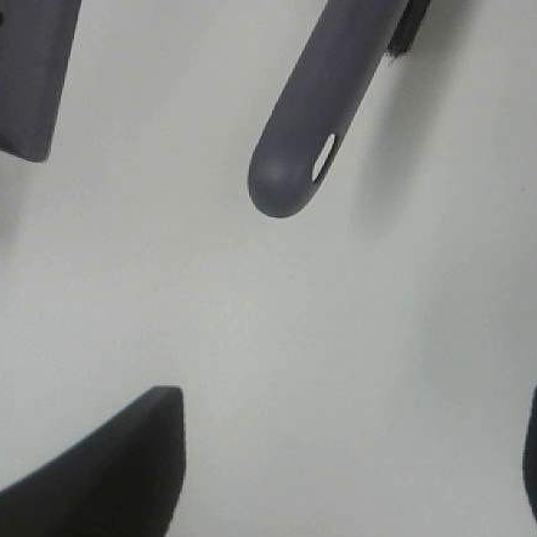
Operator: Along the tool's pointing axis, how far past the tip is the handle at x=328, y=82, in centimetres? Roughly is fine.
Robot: 15
